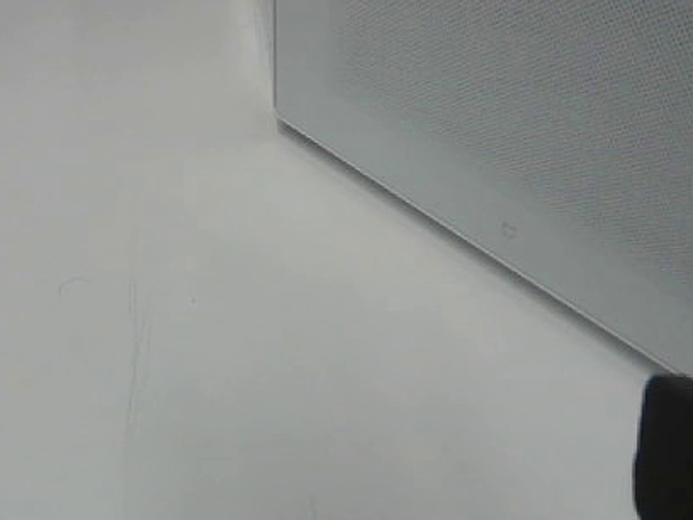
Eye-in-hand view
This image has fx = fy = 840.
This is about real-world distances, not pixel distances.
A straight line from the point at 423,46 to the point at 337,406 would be 0.184 m long.
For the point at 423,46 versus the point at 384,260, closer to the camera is the point at 423,46.
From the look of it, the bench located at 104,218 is 0.493 m from the camera.
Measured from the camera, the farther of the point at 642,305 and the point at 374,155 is the point at 374,155.
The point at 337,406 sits 0.419 m from the camera.
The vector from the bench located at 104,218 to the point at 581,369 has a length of 0.282 m.
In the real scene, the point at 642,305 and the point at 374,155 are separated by 0.172 m, point to point.
